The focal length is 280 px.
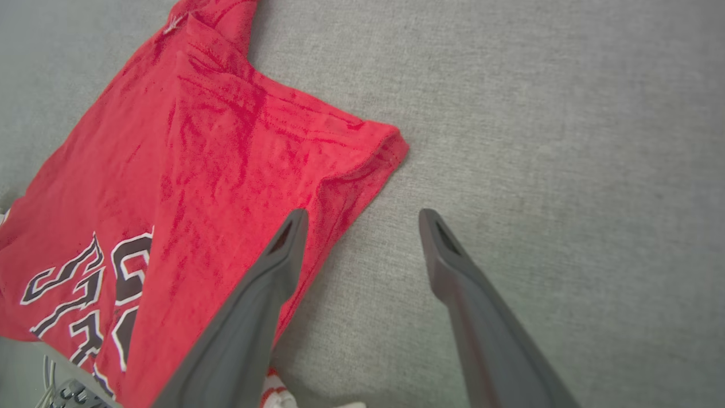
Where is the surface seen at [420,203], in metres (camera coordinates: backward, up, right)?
(-0.149, 0.001, 0.031)

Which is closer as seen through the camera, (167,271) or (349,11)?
(167,271)

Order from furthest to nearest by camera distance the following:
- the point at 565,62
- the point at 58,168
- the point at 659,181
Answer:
1. the point at 58,168
2. the point at 565,62
3. the point at 659,181

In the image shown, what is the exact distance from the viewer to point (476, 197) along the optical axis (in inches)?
5.64

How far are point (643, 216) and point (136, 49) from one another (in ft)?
1.258

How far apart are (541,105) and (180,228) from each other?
8.47 inches

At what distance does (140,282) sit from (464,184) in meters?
0.199

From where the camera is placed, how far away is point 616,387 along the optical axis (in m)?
0.118

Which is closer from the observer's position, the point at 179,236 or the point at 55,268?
the point at 179,236

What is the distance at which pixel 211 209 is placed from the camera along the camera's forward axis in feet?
0.548

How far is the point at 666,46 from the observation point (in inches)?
5.50

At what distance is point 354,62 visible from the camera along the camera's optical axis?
0.179m

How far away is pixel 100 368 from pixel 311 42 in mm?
239

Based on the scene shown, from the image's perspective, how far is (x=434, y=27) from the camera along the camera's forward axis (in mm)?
173

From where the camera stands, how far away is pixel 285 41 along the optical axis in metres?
0.198

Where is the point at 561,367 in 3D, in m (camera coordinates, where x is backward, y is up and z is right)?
(-0.123, -0.074, 0.090)

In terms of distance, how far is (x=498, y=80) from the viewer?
0.507ft

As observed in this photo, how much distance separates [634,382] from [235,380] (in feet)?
0.535

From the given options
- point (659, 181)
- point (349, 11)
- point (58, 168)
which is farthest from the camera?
point (58, 168)

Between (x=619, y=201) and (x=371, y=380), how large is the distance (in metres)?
0.149

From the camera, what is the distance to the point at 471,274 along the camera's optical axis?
0.257ft

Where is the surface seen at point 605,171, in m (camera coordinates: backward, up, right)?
(-0.133, 0.016, 0.118)

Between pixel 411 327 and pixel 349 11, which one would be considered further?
pixel 349 11
